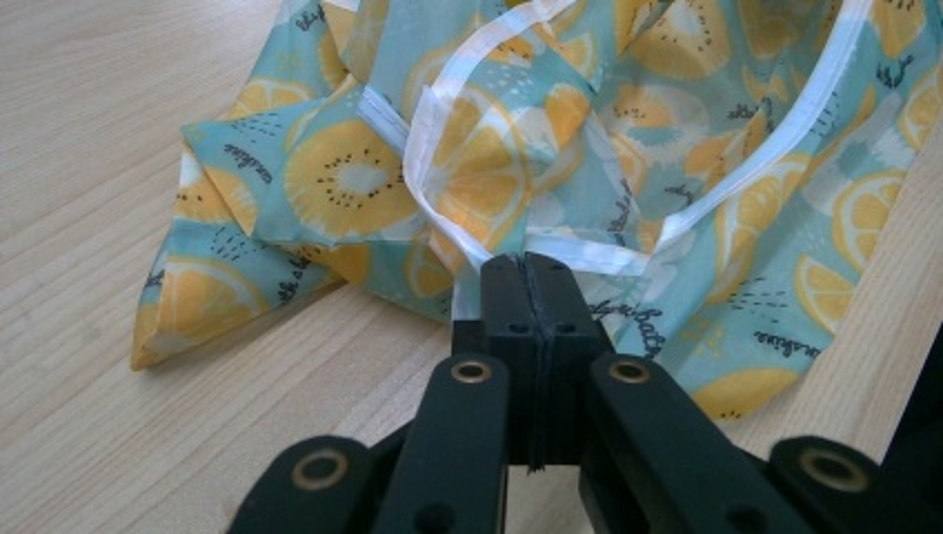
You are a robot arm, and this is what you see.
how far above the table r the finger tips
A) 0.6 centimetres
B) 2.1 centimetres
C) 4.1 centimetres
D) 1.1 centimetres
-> C
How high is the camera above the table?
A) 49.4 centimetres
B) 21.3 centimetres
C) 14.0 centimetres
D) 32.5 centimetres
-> C
